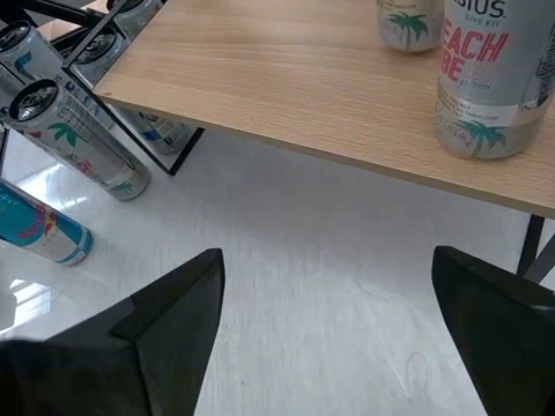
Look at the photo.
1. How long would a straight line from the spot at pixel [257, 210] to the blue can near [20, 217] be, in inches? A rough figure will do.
~9 in
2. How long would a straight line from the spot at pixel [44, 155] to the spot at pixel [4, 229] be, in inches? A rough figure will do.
~10 in
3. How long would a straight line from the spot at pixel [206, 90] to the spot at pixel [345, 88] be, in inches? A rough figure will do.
~5 in
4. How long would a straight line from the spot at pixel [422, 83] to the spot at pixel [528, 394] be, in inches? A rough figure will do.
~9 in
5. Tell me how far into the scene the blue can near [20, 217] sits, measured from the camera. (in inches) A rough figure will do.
~15 in
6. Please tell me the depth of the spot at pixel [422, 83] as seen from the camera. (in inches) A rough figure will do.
~10 in
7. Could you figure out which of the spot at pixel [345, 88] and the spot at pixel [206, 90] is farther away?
the spot at pixel [206, 90]
